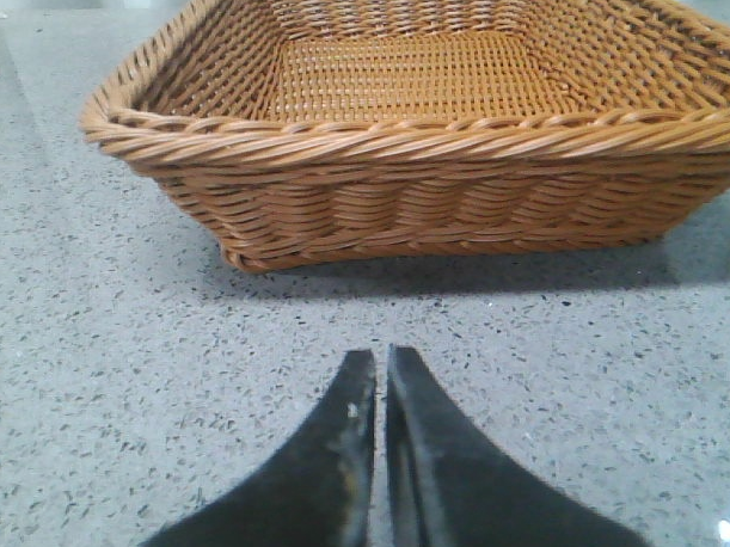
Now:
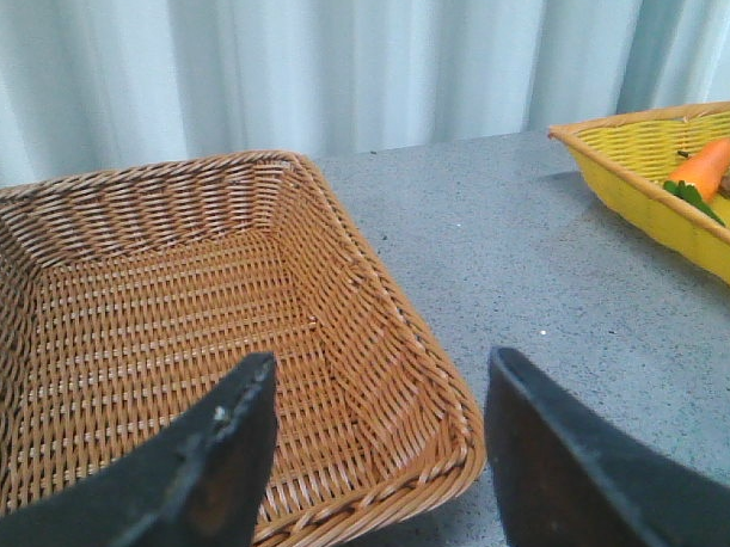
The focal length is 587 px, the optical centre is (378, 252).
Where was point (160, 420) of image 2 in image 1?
hidden
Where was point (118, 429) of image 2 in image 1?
hidden
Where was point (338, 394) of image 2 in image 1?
hidden
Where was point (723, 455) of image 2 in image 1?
out of view
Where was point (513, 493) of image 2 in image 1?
on the gripper
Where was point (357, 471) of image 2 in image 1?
hidden
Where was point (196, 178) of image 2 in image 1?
out of view
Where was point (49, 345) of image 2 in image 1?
[295, 84]
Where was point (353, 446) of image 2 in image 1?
hidden
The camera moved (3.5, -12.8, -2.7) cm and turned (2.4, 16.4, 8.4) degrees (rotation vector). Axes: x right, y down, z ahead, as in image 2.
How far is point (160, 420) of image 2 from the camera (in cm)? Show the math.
Match in image 1: hidden, so can't triangulate
Depth ≈ 31.1 cm
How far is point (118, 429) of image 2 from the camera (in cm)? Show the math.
Match in image 1: hidden, so can't triangulate
Depth ≈ 30.6 cm
